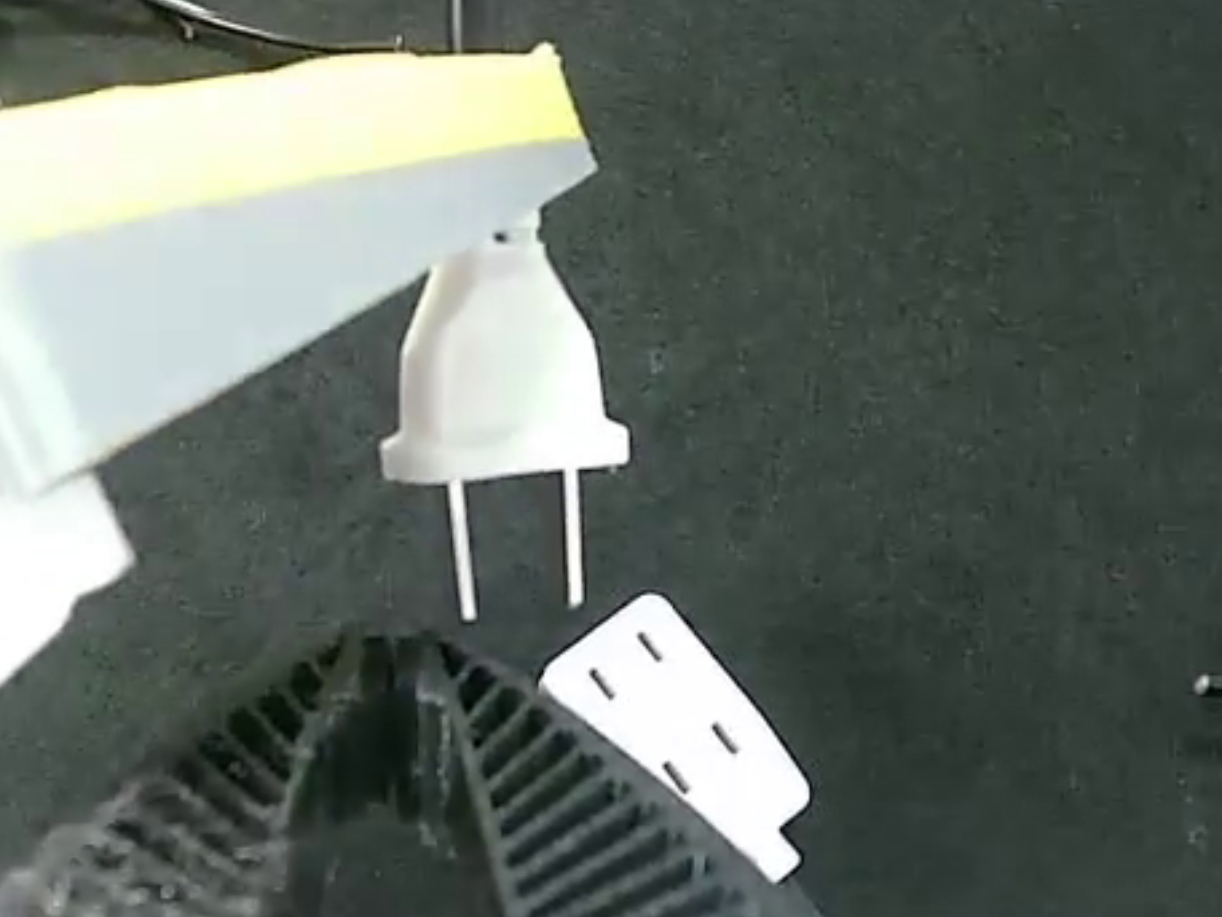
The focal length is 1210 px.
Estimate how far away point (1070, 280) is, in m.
0.292
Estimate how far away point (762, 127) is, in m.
0.314
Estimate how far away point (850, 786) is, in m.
0.237
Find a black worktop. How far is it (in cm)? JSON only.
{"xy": [984, 261], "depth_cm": 29.5}
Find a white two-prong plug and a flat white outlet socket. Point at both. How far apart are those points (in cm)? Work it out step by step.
White two-prong plug: at (502, 371), depth ≈ 12.1 cm
Flat white outlet socket: at (687, 738), depth ≈ 22.5 cm
Offset across the image ≈ 6.8 cm
Depth offset = 22.5 - 12.1 = 10.4 cm
Total distance = √(offset across the image² + depth offset²) = √(6.8² + 10.4²) = 12.4 cm
